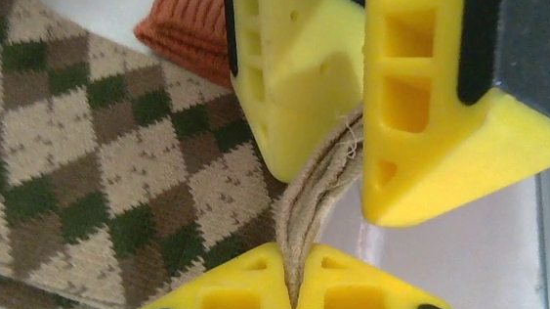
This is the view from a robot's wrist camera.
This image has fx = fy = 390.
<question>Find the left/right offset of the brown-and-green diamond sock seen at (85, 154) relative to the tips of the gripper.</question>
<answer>Looks like 6.4 centimeters to the left.</answer>
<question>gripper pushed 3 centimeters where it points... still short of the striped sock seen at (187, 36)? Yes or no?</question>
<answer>yes</answer>
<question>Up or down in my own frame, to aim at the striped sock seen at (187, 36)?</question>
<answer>Move the hand up.</answer>
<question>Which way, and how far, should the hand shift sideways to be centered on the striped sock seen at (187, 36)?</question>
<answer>It's 4.0 centimeters to the left.</answer>
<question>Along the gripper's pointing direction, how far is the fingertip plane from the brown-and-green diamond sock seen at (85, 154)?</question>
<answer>Approximately 3.1 centimeters.</answer>
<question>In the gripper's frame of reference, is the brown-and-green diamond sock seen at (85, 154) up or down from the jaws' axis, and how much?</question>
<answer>1.3 centimeters up.</answer>
